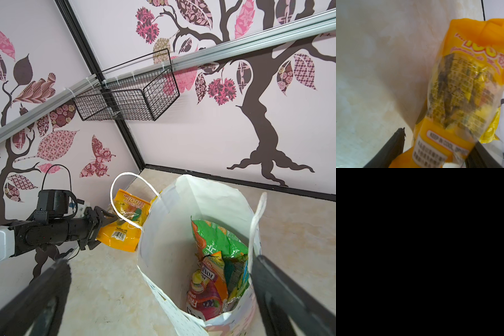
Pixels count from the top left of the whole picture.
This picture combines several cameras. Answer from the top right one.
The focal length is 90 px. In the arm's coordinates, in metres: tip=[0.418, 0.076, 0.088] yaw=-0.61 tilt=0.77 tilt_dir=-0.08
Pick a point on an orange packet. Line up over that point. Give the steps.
Orange packet: pixel (470, 72)
Going straight down, the gripper lands at: (400, 109)
Offset right in the picture ≈ 0.010 m
Offset up in the picture ≈ 0.058 m
Picture right, in the arm's axes = (cos(yaw), sin(yaw)) = (cos(-0.61), sin(-0.61)) = (0.820, -0.573)
Picture up, in the arm's axes = (-sin(yaw), cos(yaw)) = (0.573, 0.820)
Move = offset right × picture right + offset up × picture up = 0.010 × (0.820, -0.573) + 0.058 × (0.573, 0.820) = (0.041, 0.042) m
New position = tip + move = (0.418, 0.076) + (0.041, 0.042) = (0.459, 0.118) m
Distance to move = √(0.041² + 0.042²) = 0.059 m
Lined up before moving (within 0.02 m)? 0.059 ≥ 0.02, so no
